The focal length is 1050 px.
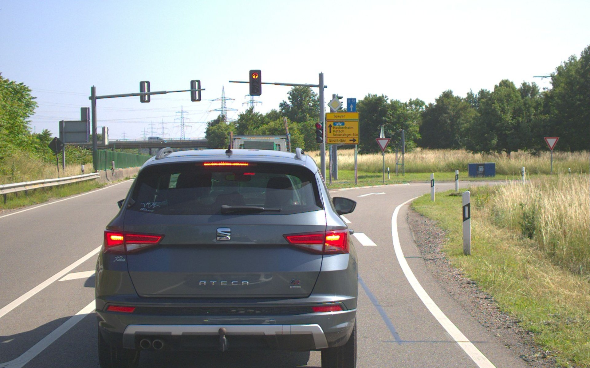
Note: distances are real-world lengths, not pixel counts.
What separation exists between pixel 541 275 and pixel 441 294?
209 centimetres

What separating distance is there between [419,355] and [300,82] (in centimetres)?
4976

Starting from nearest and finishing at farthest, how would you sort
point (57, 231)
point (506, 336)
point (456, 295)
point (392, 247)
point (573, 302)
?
point (506, 336), point (573, 302), point (456, 295), point (392, 247), point (57, 231)

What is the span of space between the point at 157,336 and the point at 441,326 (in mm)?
3964

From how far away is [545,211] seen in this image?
66.0 feet

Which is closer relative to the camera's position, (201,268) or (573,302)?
(201,268)

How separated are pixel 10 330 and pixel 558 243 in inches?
433

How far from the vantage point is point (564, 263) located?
16.8 metres

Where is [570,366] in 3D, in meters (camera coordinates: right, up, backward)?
(2.13, -1.42, -8.08)

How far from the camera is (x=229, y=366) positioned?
763cm

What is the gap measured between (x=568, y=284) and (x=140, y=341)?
802cm

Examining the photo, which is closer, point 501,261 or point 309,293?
point 309,293

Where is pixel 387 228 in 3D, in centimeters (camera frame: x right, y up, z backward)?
(213, -107, -2369)

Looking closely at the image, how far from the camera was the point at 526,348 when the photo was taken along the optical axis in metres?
8.91

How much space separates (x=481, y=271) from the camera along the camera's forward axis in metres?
14.7

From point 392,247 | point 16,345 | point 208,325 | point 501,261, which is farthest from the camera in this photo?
point 392,247

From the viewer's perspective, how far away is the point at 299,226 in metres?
6.65

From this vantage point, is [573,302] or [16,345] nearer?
[16,345]

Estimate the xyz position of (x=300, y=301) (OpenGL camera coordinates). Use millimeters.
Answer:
(45, -758, -6609)

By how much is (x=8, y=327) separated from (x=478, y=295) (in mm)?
5623

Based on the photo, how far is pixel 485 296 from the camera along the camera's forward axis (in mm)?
12486

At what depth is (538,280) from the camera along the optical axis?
44.7 ft

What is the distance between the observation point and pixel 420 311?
35.6ft
